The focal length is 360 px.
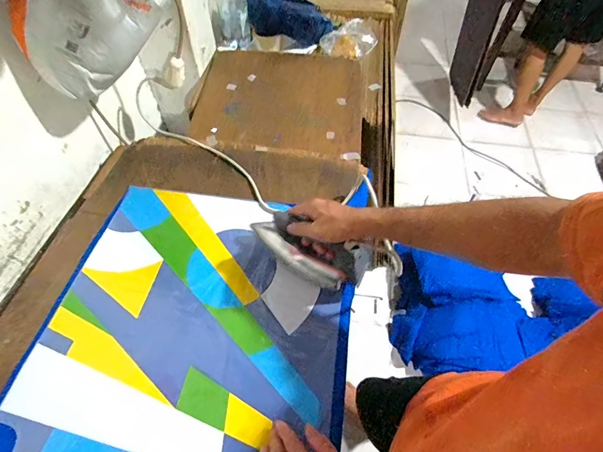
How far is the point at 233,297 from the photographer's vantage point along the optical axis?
65.7cm

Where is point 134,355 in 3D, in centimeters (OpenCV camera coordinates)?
(-27.8, 21.6, 59.5)

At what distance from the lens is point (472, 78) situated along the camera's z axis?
232.1cm

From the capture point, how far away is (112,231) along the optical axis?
2.438ft

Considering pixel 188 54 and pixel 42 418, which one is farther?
pixel 188 54

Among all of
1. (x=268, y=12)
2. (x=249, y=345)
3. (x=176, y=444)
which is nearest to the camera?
(x=176, y=444)

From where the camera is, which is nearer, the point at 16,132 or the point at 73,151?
the point at 16,132

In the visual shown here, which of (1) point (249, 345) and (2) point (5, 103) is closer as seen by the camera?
(1) point (249, 345)

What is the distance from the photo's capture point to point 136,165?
34.25 inches

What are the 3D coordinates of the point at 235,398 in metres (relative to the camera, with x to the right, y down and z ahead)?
(-0.102, 0.268, 0.554)

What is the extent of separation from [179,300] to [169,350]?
0.091 metres

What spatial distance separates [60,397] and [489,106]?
2592 mm

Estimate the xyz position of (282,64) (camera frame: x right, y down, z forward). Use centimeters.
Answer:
(-5.7, -48.1, 106.2)

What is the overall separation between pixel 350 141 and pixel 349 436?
0.946 m

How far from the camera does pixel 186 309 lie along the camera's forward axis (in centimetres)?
64.7

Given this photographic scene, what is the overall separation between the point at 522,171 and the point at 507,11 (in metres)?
0.957

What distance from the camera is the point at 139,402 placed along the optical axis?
55.0 centimetres

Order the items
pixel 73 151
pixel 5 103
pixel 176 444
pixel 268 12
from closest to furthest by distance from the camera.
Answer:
1. pixel 176 444
2. pixel 5 103
3. pixel 73 151
4. pixel 268 12

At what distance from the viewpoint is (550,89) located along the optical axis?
2326 mm

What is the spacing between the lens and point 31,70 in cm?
69.5

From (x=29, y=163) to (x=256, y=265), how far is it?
0.521m

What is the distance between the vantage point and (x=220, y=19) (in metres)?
1.140

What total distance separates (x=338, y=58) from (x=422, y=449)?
42.02 inches
